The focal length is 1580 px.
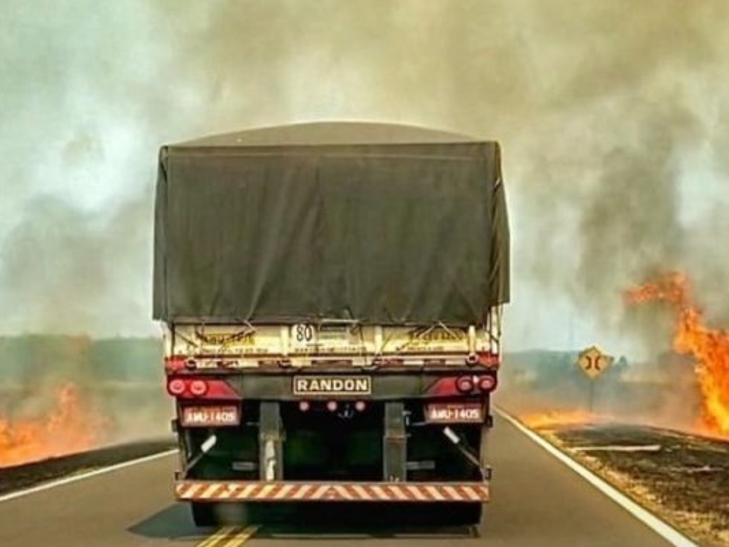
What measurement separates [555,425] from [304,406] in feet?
98.0

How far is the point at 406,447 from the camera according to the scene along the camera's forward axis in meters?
15.8

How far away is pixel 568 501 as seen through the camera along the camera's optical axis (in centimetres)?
1946

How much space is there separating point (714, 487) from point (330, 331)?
25.0ft

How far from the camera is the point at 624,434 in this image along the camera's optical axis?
3808 cm

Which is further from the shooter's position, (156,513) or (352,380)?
(156,513)

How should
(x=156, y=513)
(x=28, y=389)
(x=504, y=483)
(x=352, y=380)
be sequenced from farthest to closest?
(x=28, y=389), (x=504, y=483), (x=156, y=513), (x=352, y=380)

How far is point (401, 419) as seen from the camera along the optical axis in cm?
1559

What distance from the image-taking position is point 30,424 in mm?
59369

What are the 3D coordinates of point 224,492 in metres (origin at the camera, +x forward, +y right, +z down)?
(15.38, -1.36, 2.14)

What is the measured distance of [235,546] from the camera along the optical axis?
48.5ft

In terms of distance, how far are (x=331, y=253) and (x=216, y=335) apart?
1419 mm

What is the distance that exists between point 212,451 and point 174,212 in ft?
8.07

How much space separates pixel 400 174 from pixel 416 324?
5.05ft

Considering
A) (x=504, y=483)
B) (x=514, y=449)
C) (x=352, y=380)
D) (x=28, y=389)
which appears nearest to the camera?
(x=352, y=380)

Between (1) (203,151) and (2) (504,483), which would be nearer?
(1) (203,151)

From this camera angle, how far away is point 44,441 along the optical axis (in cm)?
5878

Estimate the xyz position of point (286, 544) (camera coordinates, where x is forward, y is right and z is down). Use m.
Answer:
(14.83, -0.73, 2.55)

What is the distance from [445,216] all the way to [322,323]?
5.40 ft

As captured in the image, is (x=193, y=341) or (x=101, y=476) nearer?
(x=193, y=341)

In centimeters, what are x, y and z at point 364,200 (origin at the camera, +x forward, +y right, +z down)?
(1594, 0, -74)

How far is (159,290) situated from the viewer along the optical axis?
16.0 meters

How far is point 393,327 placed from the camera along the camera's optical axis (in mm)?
15720
